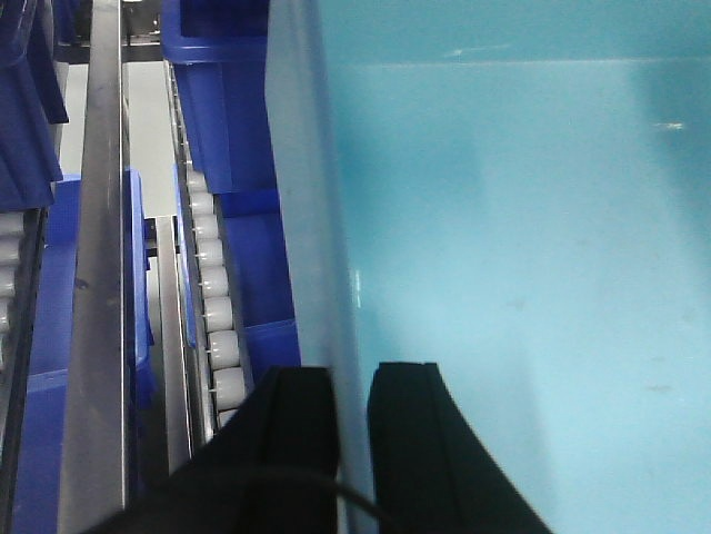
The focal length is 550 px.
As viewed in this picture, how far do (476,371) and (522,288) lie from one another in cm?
3.6

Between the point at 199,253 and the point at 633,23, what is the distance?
1.345ft

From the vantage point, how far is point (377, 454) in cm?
8.4

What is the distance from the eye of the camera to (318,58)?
123 millimetres

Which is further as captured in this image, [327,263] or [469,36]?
[469,36]

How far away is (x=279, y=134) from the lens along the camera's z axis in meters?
0.191

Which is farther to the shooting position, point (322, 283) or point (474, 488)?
point (322, 283)

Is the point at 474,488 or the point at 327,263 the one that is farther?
the point at 327,263

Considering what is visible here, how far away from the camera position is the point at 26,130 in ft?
1.565

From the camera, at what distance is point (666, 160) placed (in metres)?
0.228

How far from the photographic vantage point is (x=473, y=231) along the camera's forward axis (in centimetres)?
21.3

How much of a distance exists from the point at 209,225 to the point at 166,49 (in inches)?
7.36

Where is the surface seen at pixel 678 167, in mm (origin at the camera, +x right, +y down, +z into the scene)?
(138, -31, 227)

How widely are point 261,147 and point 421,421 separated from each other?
432mm

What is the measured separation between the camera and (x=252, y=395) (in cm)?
9.7

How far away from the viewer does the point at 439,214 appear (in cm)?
21.5

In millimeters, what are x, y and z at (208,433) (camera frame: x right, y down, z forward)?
(-105, 149, 432)
